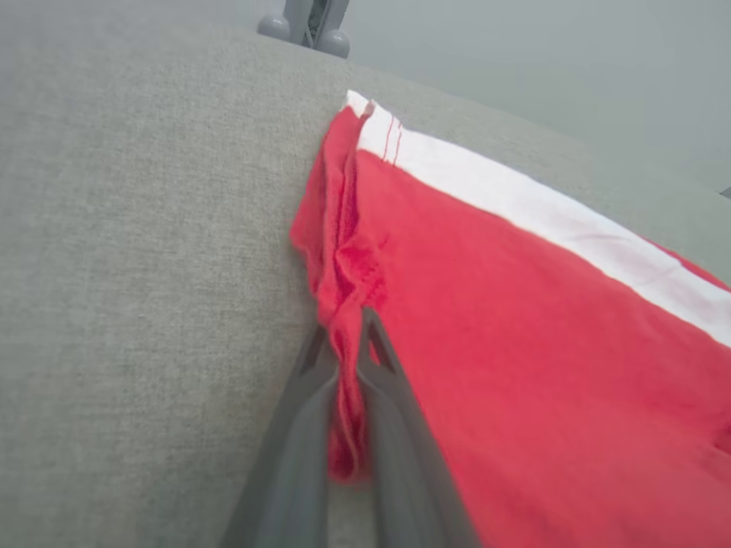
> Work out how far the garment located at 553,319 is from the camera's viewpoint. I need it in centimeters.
Roughly 14.8 cm.
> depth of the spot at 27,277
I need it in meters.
About 0.093 m from the camera.
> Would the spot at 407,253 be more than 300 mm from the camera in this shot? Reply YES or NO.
NO
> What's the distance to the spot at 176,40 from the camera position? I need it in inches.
Roughly 6.7 in from the viewpoint.
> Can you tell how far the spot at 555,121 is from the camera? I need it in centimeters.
Looks like 62.6 cm.
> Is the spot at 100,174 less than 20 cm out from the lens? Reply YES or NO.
YES
